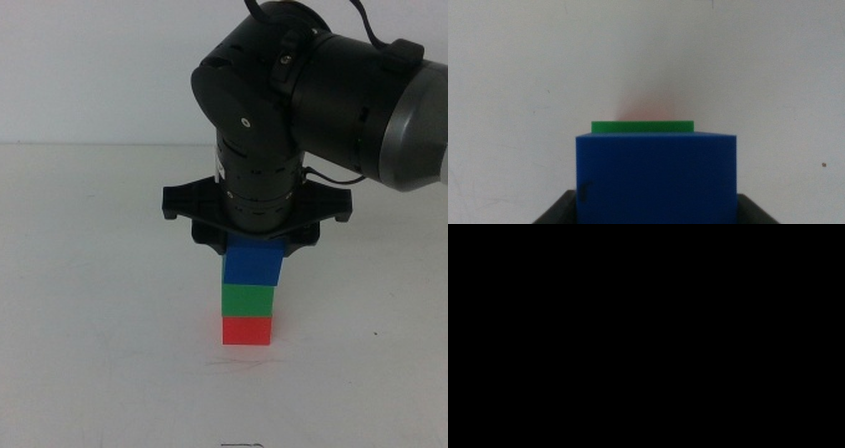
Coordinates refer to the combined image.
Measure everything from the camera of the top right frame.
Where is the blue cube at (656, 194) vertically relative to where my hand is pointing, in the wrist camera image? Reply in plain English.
Target offset 0.016 meters up.

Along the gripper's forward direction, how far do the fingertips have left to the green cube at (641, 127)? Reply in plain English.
That'd be 0.136 meters.

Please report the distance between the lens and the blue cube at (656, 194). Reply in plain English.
Around 0.103 meters.

